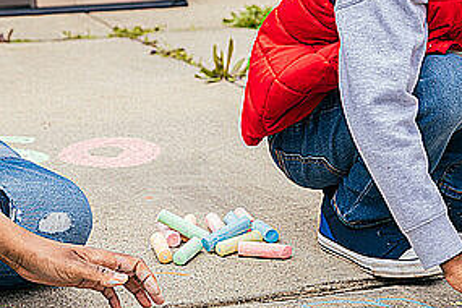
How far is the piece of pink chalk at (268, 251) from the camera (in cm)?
243.2
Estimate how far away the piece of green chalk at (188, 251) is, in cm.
241.4
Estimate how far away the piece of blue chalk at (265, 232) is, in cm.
252.4
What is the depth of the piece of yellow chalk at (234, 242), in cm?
244.4
